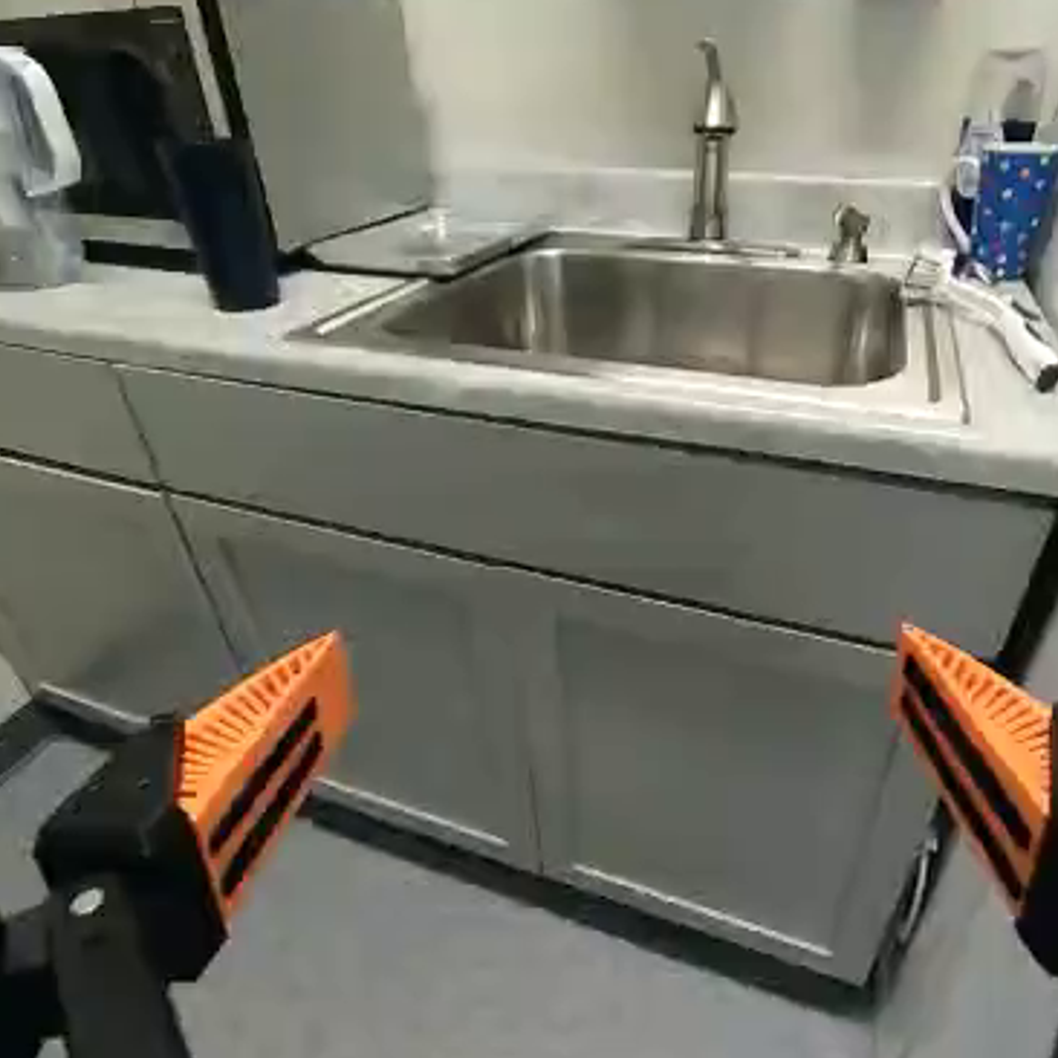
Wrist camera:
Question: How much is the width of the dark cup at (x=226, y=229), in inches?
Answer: 3.0in

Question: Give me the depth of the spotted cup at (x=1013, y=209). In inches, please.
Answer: 29.6in

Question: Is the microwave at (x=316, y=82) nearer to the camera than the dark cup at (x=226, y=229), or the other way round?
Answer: The dark cup

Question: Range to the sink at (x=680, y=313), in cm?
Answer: 92.9cm

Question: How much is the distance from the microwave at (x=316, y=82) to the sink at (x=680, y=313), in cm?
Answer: 55.0cm

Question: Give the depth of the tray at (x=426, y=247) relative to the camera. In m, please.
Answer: 0.935m

